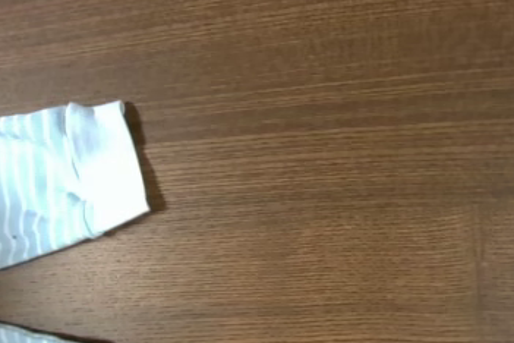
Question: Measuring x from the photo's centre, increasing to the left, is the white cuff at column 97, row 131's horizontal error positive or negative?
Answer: positive

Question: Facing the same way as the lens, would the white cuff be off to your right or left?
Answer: left

